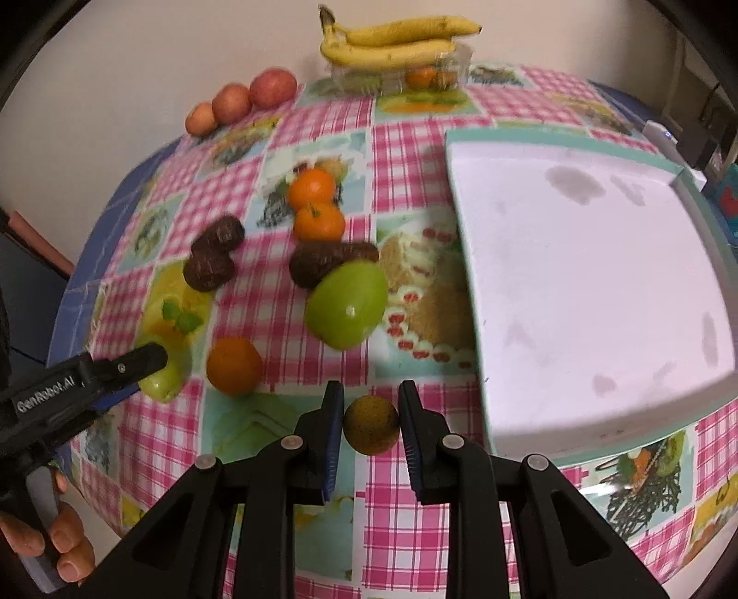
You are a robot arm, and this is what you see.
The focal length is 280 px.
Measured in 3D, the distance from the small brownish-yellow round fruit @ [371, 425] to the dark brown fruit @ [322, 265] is 9.6 cm.
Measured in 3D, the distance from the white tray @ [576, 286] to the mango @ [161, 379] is 27.4 cm.
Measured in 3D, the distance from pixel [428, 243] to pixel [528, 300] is 7.6 cm.
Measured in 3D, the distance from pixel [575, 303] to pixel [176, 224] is 39.9 cm.
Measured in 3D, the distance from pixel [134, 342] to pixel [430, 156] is 33.9 cm.
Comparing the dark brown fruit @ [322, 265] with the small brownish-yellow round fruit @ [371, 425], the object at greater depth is the dark brown fruit.
